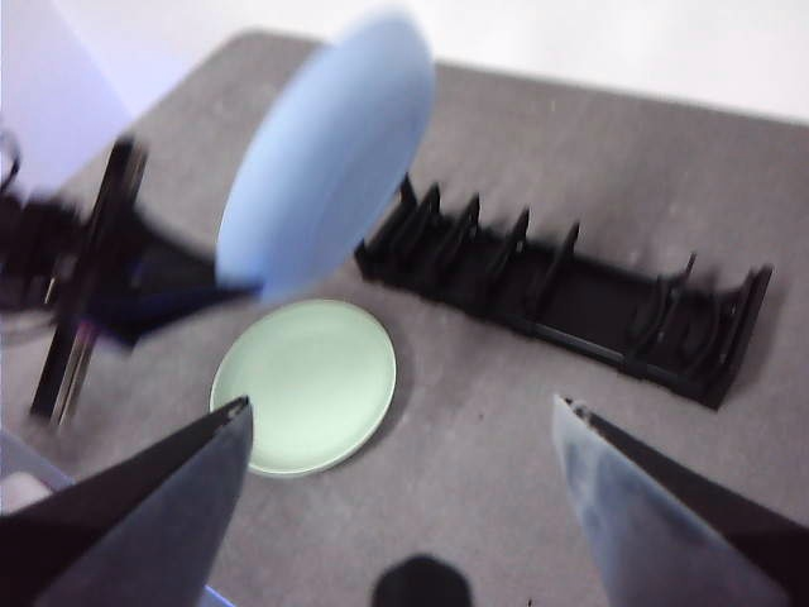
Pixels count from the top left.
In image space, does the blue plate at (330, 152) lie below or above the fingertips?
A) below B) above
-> B
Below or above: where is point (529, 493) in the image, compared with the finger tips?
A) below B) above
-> A
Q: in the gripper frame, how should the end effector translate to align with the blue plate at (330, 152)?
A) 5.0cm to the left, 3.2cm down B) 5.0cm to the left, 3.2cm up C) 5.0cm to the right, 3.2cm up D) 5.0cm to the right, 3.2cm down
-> B
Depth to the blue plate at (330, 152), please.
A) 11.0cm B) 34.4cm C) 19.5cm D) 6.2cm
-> B
